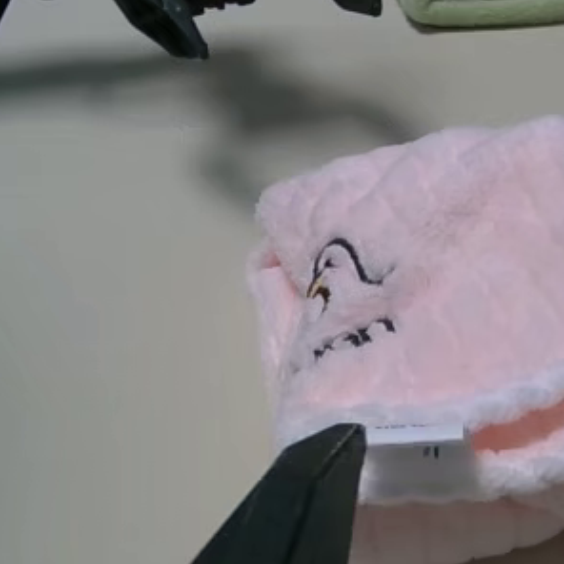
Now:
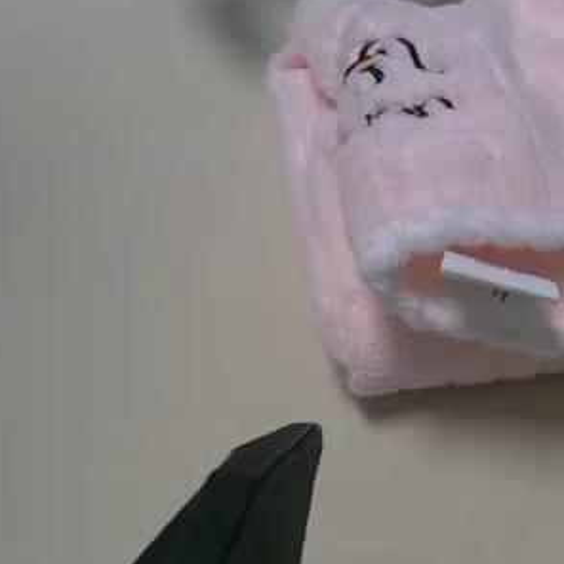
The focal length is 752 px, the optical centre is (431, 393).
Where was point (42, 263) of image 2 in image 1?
[27, 464]
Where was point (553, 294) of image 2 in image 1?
moved
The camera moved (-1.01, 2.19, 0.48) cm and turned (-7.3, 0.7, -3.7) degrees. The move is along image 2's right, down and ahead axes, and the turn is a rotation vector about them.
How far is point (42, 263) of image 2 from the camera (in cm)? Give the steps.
Same point in image 1: (27, 464)
Lens distortion: small
Corrected for the turn = (27, 464) rotated by (7.3, -0.7, 3.7) degrees = (15, 342)
Disparity in y = 342 - 263 = 79 px
Pixels from centre = 342 - 393 = -51 px
Depth = (focal length * move down - pixels from centre * move ahead) / disparity = (752 * 2.19 - (-51) * 0.48) / 79 = (1646.88 - (-24.48)) / 79 = 1671.36 / 79 = 21.2 cm
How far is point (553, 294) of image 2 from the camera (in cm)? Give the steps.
Same point in image 1: it moved, so can't triangulate
Depth by eye ~ 16.2 cm
